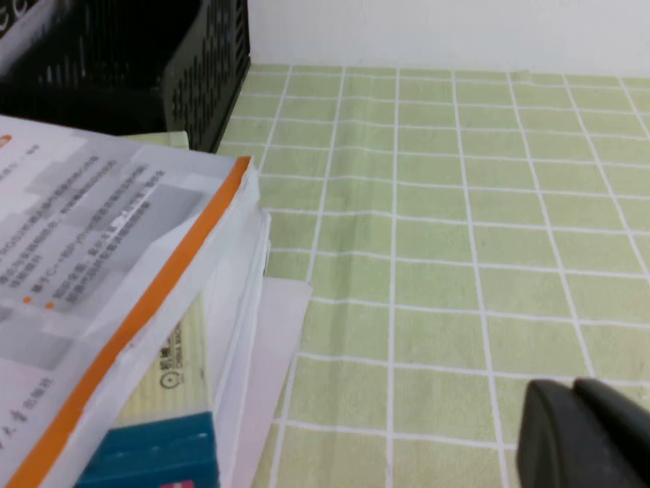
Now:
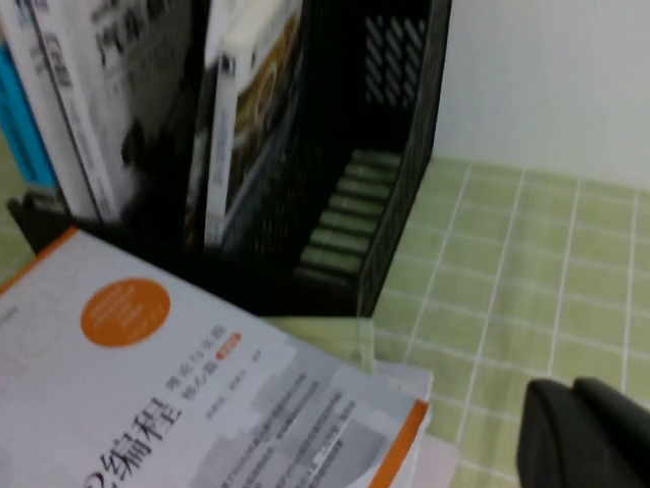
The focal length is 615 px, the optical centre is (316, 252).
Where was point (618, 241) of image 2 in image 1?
[442, 108]
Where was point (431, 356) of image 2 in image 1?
[270, 217]
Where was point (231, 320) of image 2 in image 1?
[0, 125]
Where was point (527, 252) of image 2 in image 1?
[357, 126]
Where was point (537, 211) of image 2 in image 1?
[362, 95]
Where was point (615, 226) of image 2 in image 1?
[437, 98]
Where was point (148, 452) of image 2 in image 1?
out of view
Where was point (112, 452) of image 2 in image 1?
out of view
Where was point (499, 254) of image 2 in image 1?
[330, 130]
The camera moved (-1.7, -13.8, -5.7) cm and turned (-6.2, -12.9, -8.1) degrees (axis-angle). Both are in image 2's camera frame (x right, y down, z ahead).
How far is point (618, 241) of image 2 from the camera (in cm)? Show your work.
Same point in image 1: (442, 108)
Lens distortion: small
Corrected for the turn = (442, 108) rotated by (6.2, 12.9, 8.1) degrees = (630, 53)
Disparity in y = 53 − 241 = -188 px
Pixels from centre = 53 − 252 = -199 px
Depth = (focal length × move down − pixels from centre × move ahead) ÷ disparity = (615 × (-13.8) − (-199) × (-5.7)) ÷ (-188) = (-8487 − 1134.3) ÷ (-188) = -9621.3 ÷ (-188) = 51.2 cm
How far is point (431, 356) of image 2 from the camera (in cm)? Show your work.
Same point in image 1: (270, 217)
Lens distortion: small
Corrected for the turn = (270, 217) rotated by (6.2, 12.9, 8.1) degrees = (420, 152)
Disparity in y = 152 − 356 = -204 px
Pixels from centre = 152 − 252 = -100 px
Depth = (focal length × move down − pixels from centre × move ahead) ÷ disparity = (615 × (-13.8) − (-100) × (-5.7)) ÷ (-204) = (-8487 − 570) ÷ (-204) = -9057 ÷ (-204) = 44.4 cm
